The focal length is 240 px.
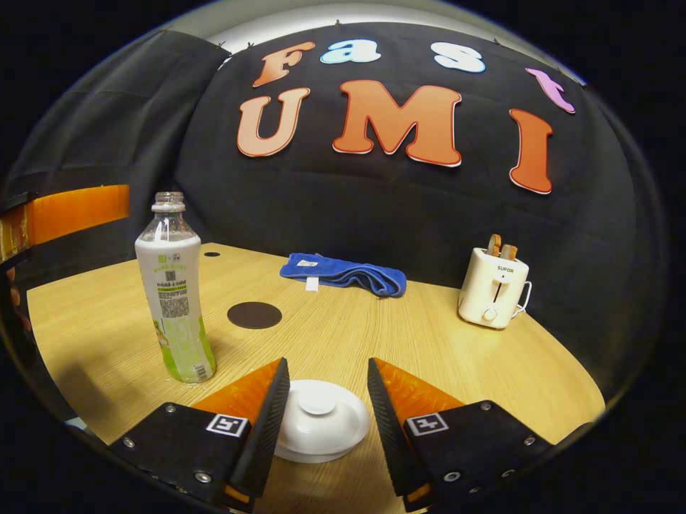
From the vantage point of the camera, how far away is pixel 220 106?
2.259 ft

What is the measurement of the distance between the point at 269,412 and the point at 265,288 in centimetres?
46.5

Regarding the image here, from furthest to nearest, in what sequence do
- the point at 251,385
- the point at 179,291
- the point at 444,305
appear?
the point at 444,305 > the point at 179,291 > the point at 251,385

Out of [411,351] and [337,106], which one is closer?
[411,351]

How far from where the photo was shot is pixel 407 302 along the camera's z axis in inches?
21.50

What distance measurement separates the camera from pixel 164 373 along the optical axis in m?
0.175

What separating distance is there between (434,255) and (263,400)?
0.655m

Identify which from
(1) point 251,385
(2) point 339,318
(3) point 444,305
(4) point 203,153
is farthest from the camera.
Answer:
(4) point 203,153

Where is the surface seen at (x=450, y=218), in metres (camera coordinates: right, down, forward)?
(0.312, -0.128, 0.600)

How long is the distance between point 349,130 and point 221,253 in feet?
2.206

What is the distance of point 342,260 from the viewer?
28.99 inches

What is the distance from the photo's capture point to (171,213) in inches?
5.97

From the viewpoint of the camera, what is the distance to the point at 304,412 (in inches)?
4.23

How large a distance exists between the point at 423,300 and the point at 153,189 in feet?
3.590

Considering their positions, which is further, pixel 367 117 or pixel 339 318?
pixel 367 117

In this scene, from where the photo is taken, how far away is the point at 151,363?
0.592 feet

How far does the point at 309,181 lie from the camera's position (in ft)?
2.264

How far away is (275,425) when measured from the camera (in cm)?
7.8

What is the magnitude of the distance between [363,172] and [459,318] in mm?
523

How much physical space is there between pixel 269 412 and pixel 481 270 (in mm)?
478

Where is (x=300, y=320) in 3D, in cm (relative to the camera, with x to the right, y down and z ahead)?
(-7.5, 12.9, 39.1)

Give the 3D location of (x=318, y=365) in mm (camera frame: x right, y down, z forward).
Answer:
(-30, 160, 266)

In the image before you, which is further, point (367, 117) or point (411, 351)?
point (367, 117)
